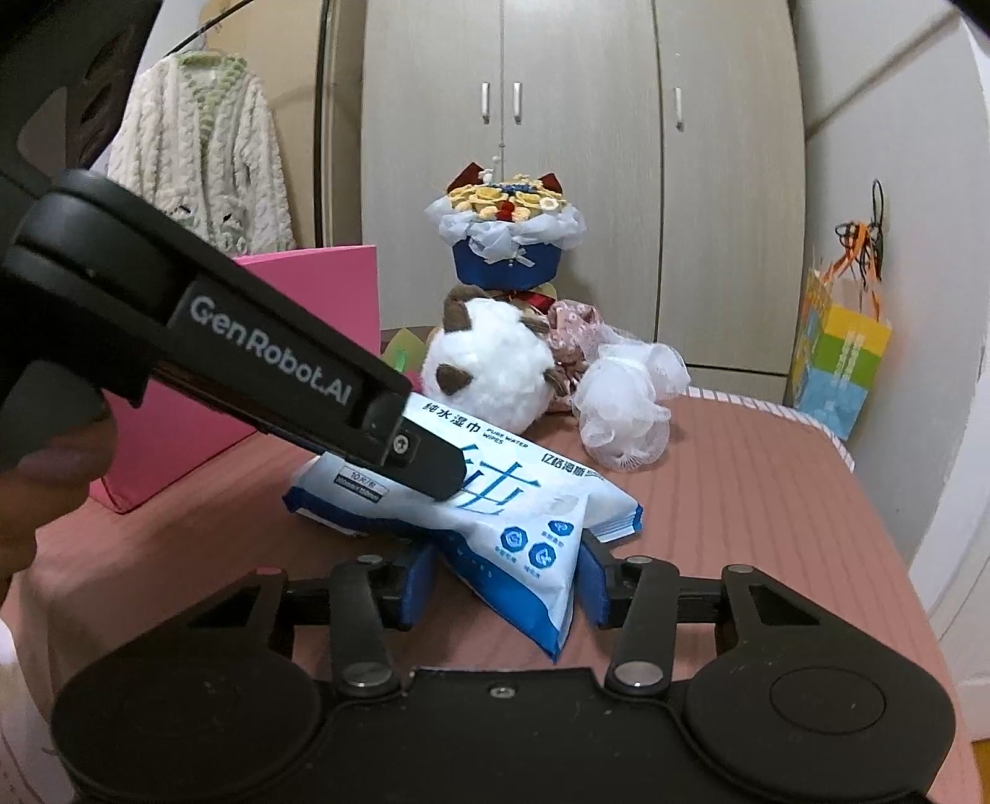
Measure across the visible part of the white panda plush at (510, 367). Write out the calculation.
Real size ≈ 7.6 cm
Edges: (432, 334), (557, 387)
Apparent size = √((557 − 432)² + (387 − 334)²) = 136 px
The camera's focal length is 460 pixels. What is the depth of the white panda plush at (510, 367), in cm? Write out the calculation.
Depth = focal length × real size ÷ apparent size = 460 × 7.6 ÷ 136 = 25.7 cm
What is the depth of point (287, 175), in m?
1.078
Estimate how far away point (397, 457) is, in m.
0.110
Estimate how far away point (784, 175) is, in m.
0.760
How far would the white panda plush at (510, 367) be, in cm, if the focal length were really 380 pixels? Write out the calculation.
Depth = focal length × real size ÷ apparent size = 380 × 7.6 ÷ 136 = 21.2 cm
